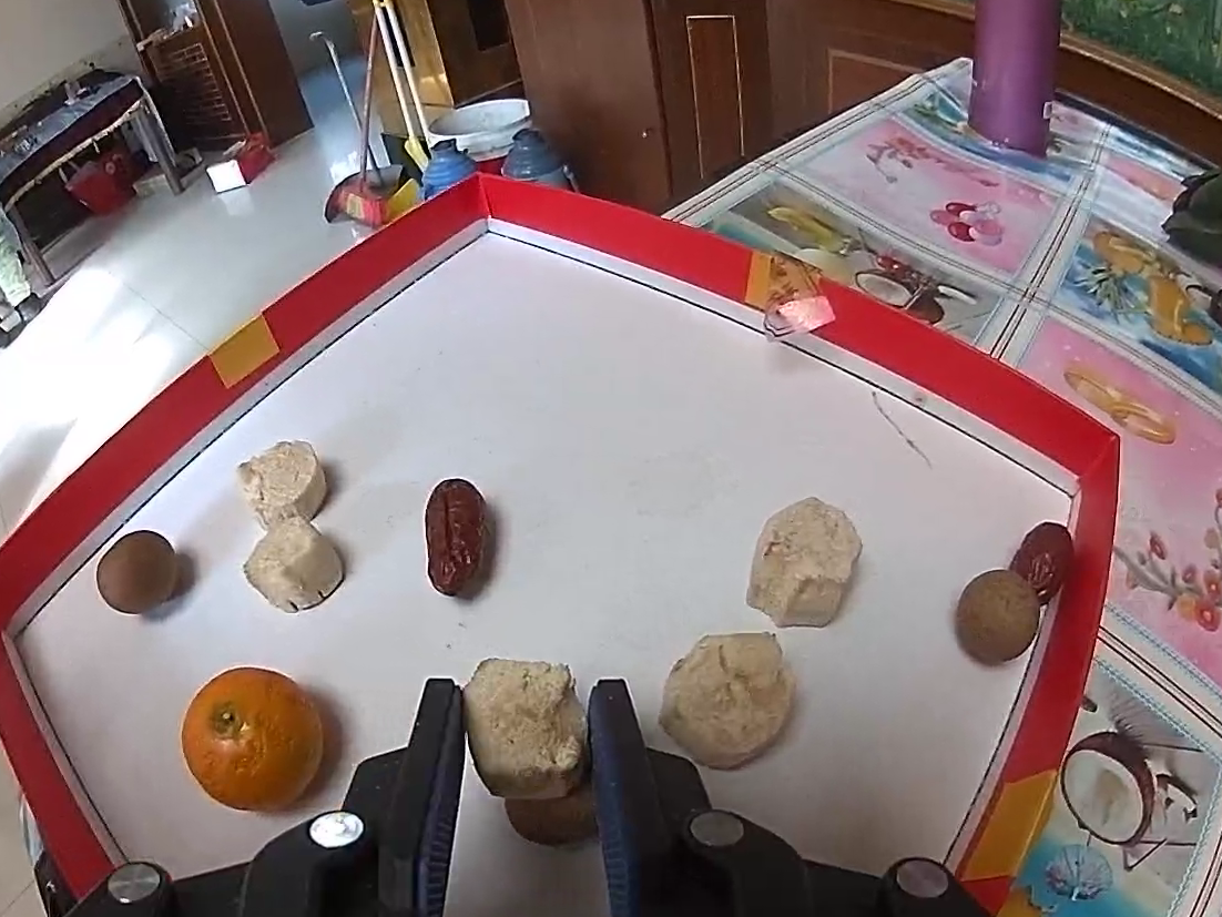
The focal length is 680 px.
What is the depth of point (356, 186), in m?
2.02
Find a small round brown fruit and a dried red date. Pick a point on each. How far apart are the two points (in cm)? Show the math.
Small round brown fruit: at (140, 570), depth ≈ 17.3 cm
Dried red date: at (454, 510), depth ≈ 17.0 cm
Gap in the image plane ≈ 9.3 cm
Depth gap = 17.3 − 17.0 = 0.3 cm
Distance = √(gap in the image plane² + depth gap²) = √(9.3² + 0.3²) = 9.3 cm
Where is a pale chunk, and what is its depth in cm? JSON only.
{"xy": [805, 556], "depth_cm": 14.6}
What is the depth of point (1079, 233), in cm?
25.2
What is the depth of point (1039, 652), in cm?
13.5
